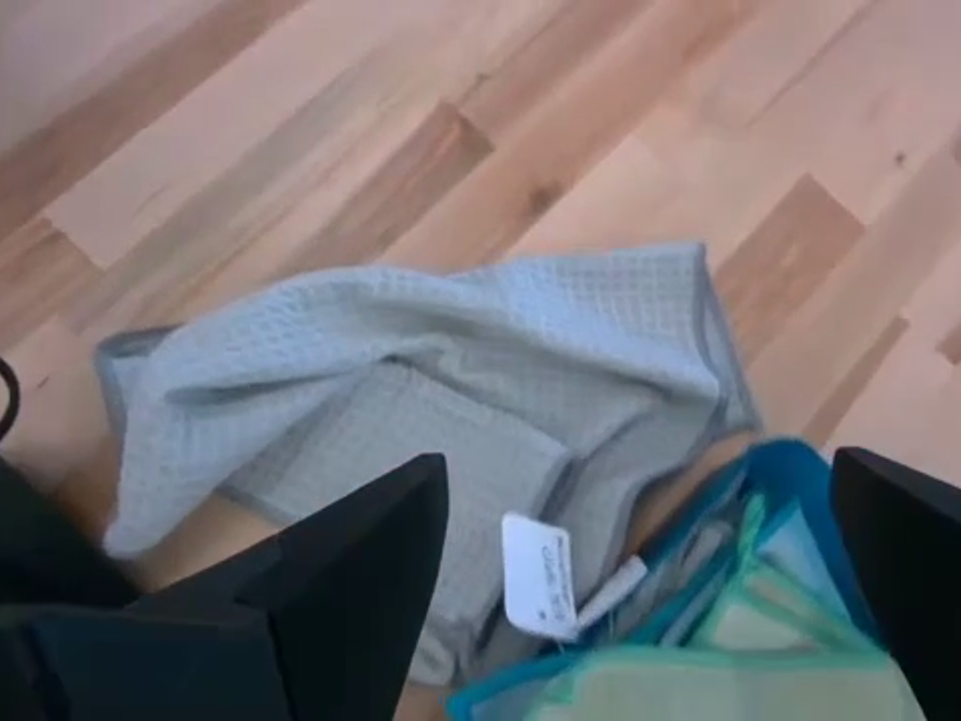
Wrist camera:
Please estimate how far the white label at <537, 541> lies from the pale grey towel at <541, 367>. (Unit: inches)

Approximately 3.3 in.

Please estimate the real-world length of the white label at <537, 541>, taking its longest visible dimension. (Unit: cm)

Approximately 4.8 cm.

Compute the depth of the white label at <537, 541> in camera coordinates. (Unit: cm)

Approximately 27.2 cm.

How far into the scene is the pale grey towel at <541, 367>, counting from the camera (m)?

Approximately 0.313 m.

